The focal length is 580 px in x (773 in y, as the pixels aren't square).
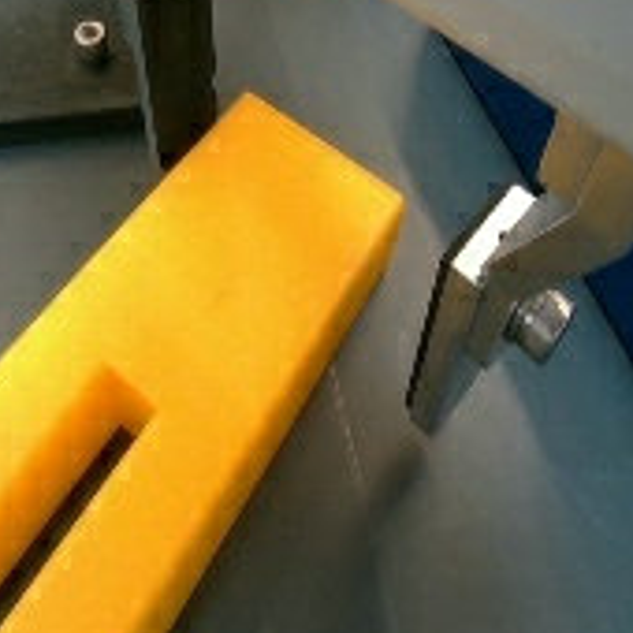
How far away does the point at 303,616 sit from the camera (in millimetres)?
120

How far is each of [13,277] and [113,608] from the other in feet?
0.277

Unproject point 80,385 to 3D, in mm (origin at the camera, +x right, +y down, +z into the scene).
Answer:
(-49, 11, 116)

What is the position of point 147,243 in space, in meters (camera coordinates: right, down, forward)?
(-0.040, -0.013, 0.135)

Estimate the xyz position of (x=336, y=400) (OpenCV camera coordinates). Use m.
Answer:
(0.005, 0.016, 0.146)

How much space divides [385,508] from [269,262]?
0.166 feet

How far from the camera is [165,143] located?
153 millimetres

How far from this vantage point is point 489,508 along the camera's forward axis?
13.8cm

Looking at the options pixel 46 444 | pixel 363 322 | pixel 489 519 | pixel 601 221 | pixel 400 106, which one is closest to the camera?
pixel 601 221

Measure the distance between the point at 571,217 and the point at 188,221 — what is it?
0.279ft

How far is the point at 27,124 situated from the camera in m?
0.170

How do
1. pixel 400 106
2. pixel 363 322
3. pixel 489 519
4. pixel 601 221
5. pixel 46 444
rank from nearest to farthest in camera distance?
pixel 601 221
pixel 46 444
pixel 489 519
pixel 363 322
pixel 400 106

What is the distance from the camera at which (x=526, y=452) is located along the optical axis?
0.147 meters

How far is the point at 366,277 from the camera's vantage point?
0.146 meters

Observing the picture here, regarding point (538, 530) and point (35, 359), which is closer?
point (35, 359)

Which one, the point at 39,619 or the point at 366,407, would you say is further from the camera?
the point at 366,407

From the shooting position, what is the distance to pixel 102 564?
10.0 centimetres

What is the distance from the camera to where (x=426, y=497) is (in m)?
0.137

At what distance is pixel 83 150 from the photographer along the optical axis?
0.175m

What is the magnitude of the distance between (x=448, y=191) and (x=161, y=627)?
131 mm

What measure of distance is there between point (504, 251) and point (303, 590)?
66 mm

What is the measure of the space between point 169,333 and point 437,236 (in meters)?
0.089

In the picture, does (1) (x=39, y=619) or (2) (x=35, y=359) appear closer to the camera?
(1) (x=39, y=619)
